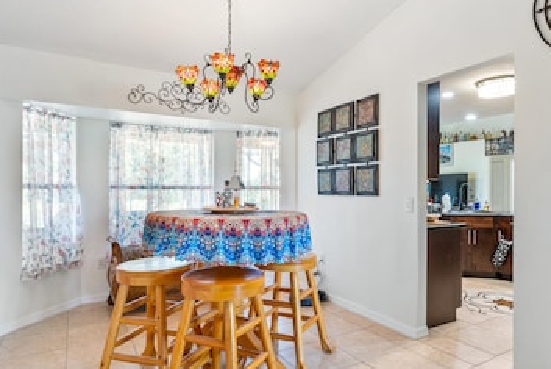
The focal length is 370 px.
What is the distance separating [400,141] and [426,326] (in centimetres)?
156

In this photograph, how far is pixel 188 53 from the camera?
11.4 ft

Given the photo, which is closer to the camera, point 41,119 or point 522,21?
point 522,21

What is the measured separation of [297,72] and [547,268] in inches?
113

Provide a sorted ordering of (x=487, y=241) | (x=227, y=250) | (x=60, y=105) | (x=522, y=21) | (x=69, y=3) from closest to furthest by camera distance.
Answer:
(x=227, y=250) → (x=522, y=21) → (x=69, y=3) → (x=60, y=105) → (x=487, y=241)

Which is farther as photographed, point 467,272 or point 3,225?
point 467,272

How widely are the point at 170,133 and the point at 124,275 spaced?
7.85ft

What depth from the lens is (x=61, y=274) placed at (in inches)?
145

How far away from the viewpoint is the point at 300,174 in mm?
4396

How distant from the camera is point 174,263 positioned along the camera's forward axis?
283 centimetres

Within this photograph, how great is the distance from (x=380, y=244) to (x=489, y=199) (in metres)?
3.63

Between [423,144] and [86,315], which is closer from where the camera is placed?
[423,144]

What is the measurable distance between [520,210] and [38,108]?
387 centimetres

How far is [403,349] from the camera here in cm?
267

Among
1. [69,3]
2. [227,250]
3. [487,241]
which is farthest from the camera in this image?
[487,241]

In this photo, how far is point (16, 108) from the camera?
323cm

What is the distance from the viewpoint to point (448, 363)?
2.43 meters

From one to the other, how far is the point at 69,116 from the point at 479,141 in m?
5.83

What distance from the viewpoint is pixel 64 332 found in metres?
3.13

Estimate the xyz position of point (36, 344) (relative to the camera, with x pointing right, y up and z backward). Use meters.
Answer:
(-1.80, -1.22, -2.87)

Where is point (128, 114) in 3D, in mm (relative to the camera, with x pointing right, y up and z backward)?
(-1411, 668, -3695)

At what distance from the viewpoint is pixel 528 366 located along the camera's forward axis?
2.10 metres

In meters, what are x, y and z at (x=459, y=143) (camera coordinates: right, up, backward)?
(3.20, 0.70, -6.20)
